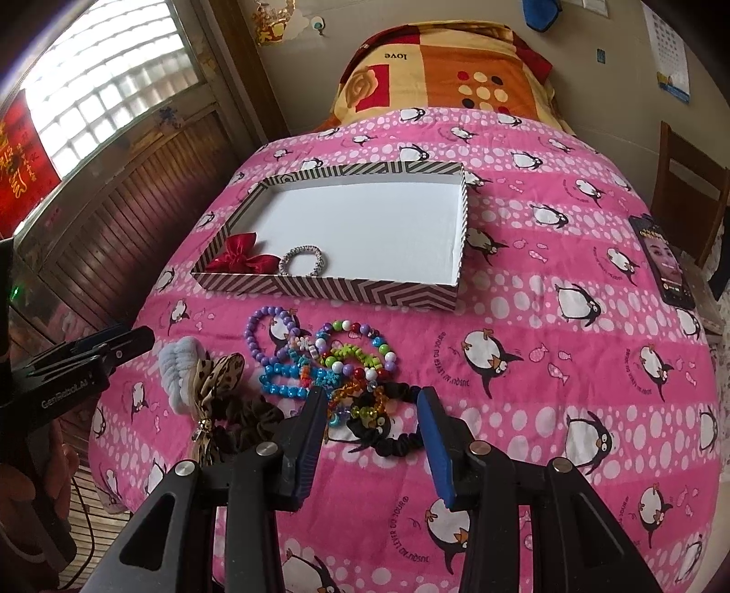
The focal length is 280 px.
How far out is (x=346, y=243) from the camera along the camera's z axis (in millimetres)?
324

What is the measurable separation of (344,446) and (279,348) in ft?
0.38

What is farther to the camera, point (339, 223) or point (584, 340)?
point (339, 223)

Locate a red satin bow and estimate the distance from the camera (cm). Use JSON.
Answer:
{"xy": [242, 258], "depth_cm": 32.7}

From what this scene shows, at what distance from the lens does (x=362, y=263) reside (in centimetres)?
30.1

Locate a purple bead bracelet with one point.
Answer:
(265, 329)

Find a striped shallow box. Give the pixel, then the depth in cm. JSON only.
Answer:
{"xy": [320, 290], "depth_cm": 26.9}

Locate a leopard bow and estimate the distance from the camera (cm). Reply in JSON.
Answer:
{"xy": [219, 374], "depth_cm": 22.2}

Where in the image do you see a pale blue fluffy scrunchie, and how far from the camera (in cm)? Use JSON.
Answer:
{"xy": [178, 365], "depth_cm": 23.7}

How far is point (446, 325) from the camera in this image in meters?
0.24

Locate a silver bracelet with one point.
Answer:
[301,262]

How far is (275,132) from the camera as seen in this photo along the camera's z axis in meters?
0.74

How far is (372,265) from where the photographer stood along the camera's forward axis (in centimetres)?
29.6

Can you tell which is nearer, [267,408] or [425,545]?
[425,545]

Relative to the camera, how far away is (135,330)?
150 mm

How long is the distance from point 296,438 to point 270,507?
0.087 ft

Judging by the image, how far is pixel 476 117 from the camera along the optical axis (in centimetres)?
40.3

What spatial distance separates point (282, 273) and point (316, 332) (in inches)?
3.67

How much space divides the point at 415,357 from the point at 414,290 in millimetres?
56

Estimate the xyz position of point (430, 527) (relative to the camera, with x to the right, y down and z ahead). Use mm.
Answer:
(44, 142, 156)

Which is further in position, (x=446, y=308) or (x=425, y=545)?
(x=446, y=308)

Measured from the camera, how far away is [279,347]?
0.874 feet

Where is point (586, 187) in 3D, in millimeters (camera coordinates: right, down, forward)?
(334, -207, 293)
